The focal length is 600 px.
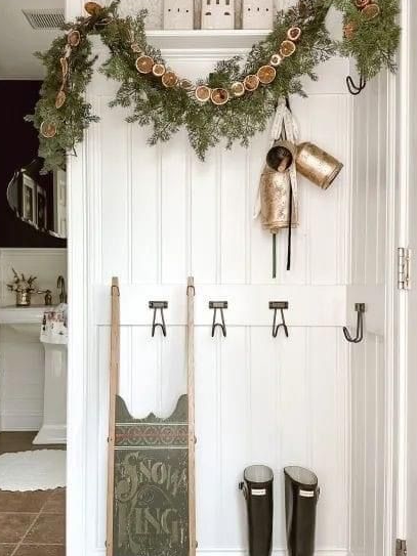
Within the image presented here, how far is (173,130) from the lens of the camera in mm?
1931

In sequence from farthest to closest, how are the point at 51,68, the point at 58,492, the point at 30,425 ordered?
the point at 30,425, the point at 58,492, the point at 51,68

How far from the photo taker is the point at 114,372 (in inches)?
75.2

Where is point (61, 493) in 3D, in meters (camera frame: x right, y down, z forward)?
(-0.74, 1.09, 2.97)

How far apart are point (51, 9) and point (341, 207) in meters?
2.09

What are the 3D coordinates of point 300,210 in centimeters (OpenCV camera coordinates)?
(31, -23, 206)

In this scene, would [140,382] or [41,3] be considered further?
[41,3]

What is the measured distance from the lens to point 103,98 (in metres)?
2.02

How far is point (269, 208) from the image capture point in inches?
76.9

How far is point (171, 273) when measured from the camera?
6.72 ft

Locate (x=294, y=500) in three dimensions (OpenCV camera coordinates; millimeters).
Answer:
(271, 703, 1888)

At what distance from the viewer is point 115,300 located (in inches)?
76.6

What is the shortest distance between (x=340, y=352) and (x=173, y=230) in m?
0.71

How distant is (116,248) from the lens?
2.04 metres

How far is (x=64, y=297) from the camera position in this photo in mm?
4281

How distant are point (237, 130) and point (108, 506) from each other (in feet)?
4.11

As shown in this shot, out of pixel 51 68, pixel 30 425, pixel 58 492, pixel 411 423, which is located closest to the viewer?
pixel 411 423

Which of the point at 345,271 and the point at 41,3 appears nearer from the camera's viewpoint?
the point at 345,271

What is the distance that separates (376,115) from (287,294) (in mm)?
635

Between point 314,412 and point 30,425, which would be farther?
point 30,425

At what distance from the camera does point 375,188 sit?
1.80 metres

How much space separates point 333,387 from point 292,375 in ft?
0.49

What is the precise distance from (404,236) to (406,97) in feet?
1.18
